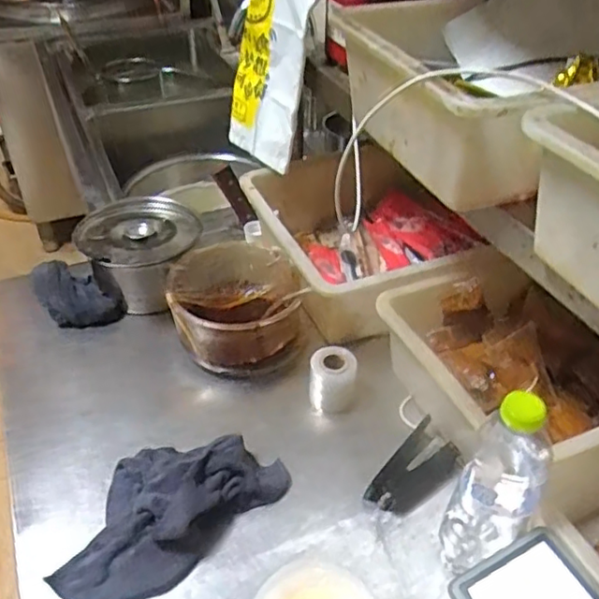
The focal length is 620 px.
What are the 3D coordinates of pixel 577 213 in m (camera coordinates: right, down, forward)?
(0.203, -0.063, 0.451)

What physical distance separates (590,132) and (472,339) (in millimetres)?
377

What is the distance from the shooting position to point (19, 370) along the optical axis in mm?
797

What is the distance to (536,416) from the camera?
0.473m

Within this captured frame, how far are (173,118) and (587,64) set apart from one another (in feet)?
4.040

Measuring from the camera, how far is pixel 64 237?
2.351 meters

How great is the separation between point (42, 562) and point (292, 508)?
0.817 ft

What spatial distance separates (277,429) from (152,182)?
958mm

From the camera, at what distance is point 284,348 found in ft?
2.664

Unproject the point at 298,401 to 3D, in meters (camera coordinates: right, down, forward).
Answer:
(-0.002, 0.128, 0.774)

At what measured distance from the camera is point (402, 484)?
658 millimetres

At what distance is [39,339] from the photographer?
2.710ft

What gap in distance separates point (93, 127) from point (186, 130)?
0.246 metres

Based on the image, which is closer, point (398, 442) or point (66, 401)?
point (398, 442)

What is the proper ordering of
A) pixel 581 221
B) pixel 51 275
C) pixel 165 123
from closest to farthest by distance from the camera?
1. pixel 581 221
2. pixel 51 275
3. pixel 165 123

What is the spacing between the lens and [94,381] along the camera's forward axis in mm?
791

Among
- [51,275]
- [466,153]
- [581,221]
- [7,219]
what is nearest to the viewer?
[581,221]

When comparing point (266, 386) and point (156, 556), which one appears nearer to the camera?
point (156, 556)

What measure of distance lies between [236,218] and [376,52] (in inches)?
21.94

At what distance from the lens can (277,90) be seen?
923 mm

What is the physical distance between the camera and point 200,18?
210.4 centimetres

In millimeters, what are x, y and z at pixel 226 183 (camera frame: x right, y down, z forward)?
(-121, -191, 1017)

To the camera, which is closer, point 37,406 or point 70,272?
point 37,406
